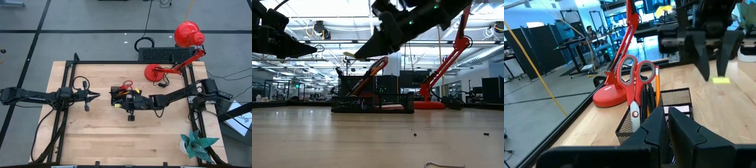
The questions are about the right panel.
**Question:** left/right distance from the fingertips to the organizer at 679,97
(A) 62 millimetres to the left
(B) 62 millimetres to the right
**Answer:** (B)

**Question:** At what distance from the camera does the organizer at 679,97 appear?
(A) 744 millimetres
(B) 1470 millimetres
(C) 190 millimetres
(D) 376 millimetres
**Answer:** (D)

